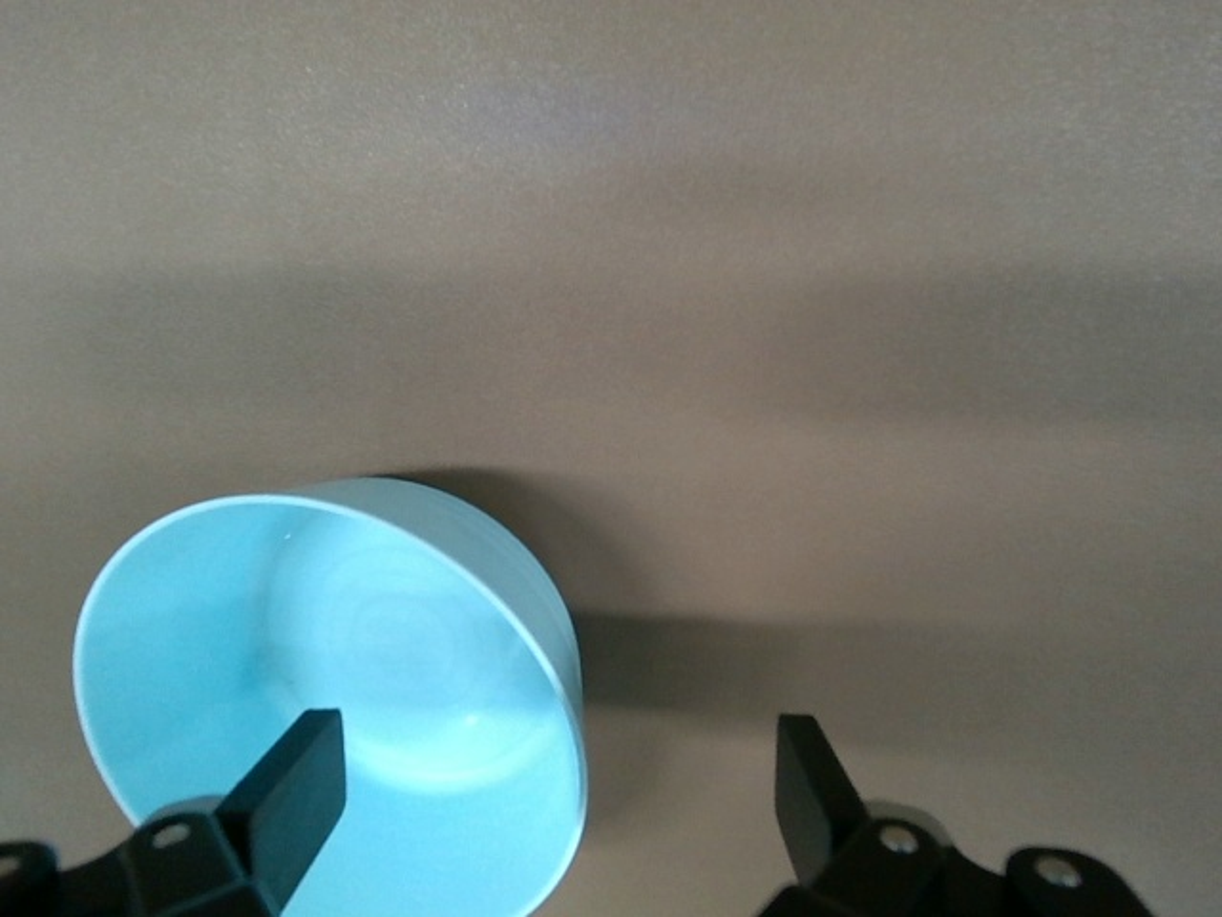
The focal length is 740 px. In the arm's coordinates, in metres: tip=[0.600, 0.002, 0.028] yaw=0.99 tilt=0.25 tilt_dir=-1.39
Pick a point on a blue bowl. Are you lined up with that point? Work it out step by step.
Blue bowl: at (335, 671)
Spot straight below the gripper: (593, 659)
Error right in the picture ≈ -0.074 m
Error up in the picture ≈ -0.010 m
Picture right, in the arm's axes = (cos(yaw), sin(yaw)) = (cos(0.99), sin(0.99)) = (0.549, 0.836)
Picture up, in the arm's axes = (-sin(yaw), cos(yaw)) = (-0.836, 0.549)
Move = error right × picture right + error up × picture up = -0.074 × (0.549, 0.836) + (-0.010) × (-0.836, 0.549) = (-0.032, -0.067) m
New position = tip + move = (0.600, 0.002) + (-0.032, -0.067) = (0.568, -0.065) m
Distance to move = √((-0.032)² + (-0.067)²) = 0.074 m
Lined up (within 0.02 m)? 0.074 ≥ 0.02, so no
